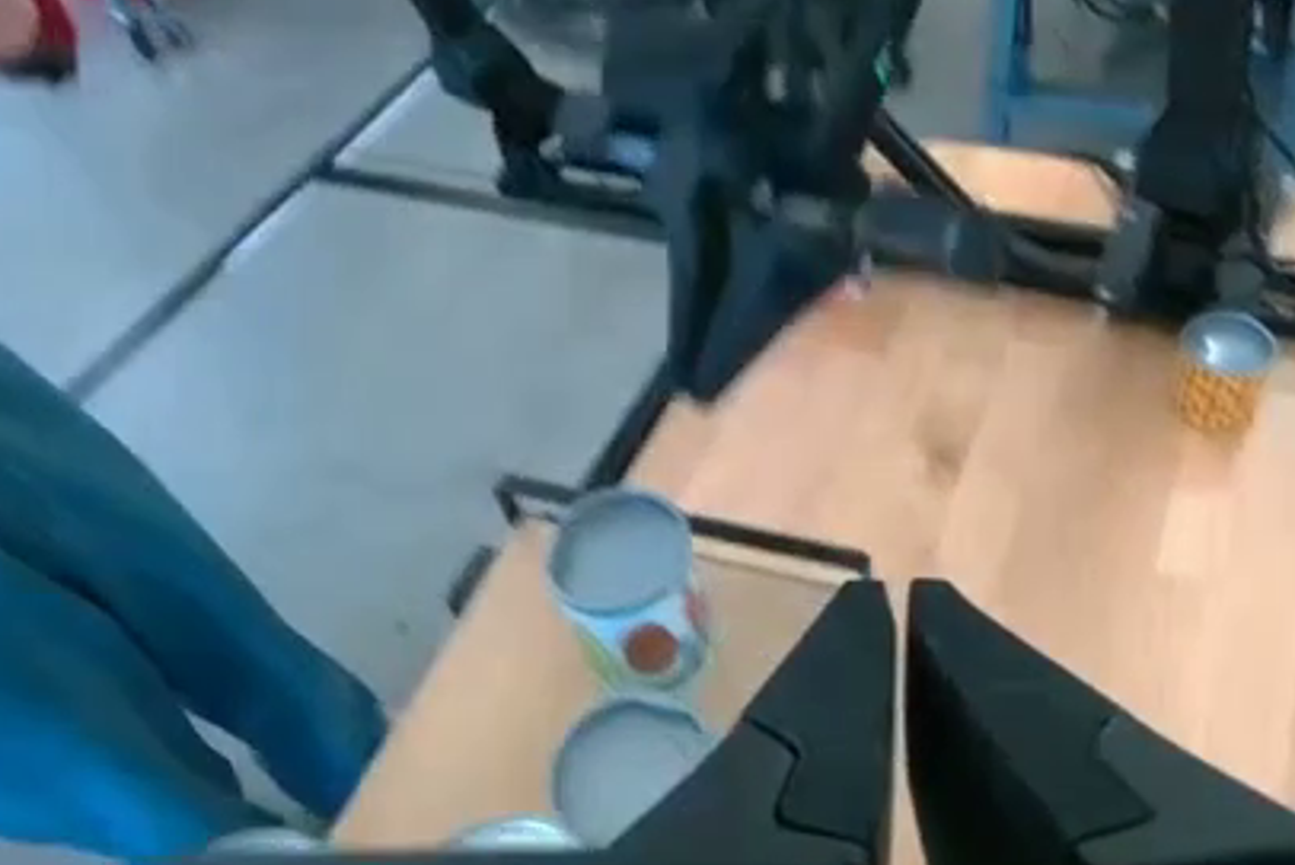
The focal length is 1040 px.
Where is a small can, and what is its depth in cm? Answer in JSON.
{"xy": [1223, 343], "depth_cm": 73.2}
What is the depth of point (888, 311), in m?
0.874
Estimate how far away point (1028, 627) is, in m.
0.666
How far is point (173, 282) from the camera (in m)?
2.338
